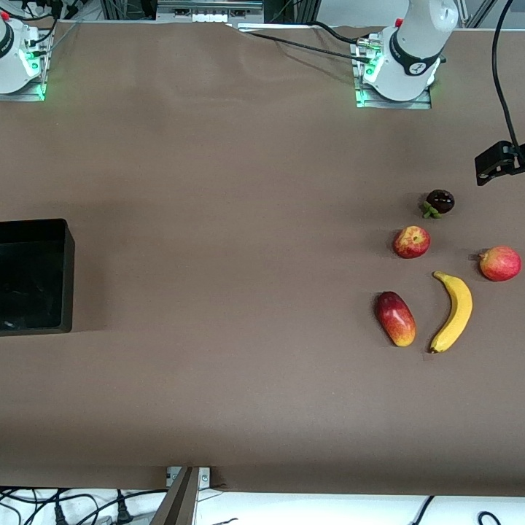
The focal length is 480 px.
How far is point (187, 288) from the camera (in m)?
1.096
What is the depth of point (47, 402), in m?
1.011
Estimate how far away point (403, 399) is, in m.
1.016
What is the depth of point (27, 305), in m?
1.078
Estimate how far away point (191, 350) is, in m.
1.048
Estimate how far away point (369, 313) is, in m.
1.073
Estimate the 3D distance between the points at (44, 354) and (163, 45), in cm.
86.9
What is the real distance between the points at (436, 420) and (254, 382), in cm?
38.8
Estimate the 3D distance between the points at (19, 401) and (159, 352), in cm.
31.3
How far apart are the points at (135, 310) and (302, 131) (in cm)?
62.8
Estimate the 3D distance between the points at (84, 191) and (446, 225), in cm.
88.1
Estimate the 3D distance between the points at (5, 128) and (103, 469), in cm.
86.8
